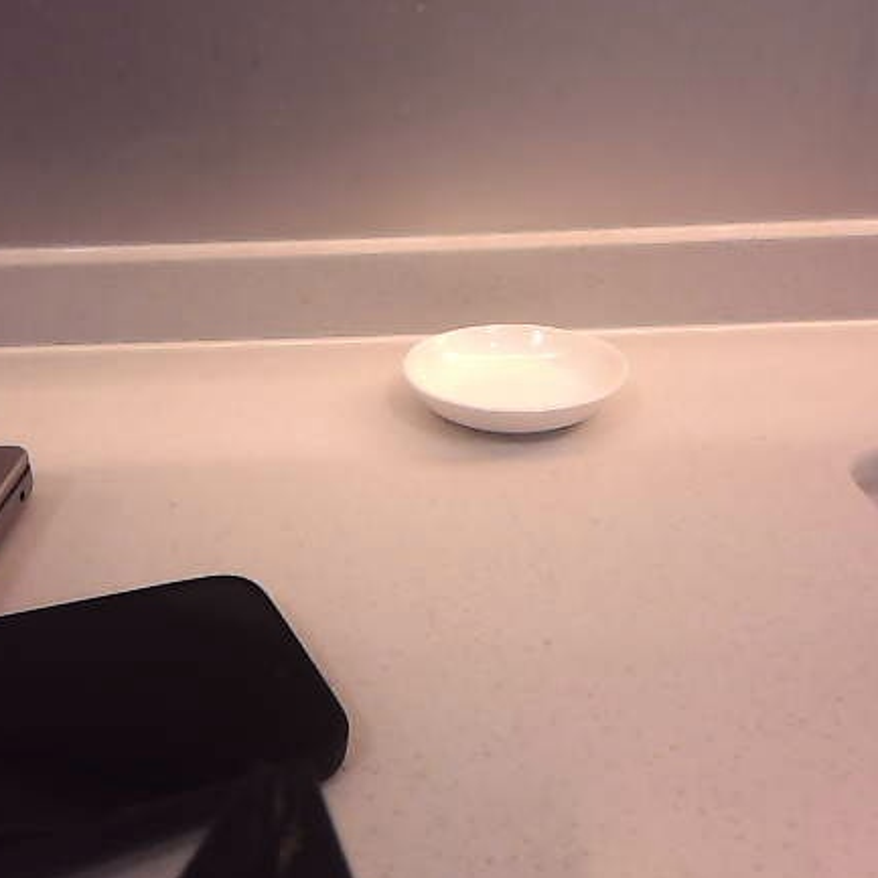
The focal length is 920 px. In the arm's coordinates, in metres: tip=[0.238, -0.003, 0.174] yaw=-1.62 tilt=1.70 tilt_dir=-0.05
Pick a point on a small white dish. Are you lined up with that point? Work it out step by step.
Small white dish: at (518, 376)
Spot straight below the gripper: below the image
Offset right in the image ≈ 0.070 m
Offset up in the image ≈ 0.352 m
Image right, in the arm's axes = (cos(yaw), sin(yaw)) = (cos(-1.62), sin(-1.62)) = (-0.049, -0.999)
Image up, in the arm's axes = (-sin(yaw), cos(yaw)) = (0.999, -0.049)
Move = offset right × image right + offset up × image up = 0.070 × (-0.049, -0.999) + 0.352 × (0.999, -0.049) = (0.348, -0.087) m
Target = tip + move = (0.238, -0.003) + (0.348, -0.087) = (0.586, -0.090) m
Distance to move = √(0.348² + (-0.087)²) = 0.359 m
Lined up (within 0.02 m)? 0.359 ≥ 0.02, so no
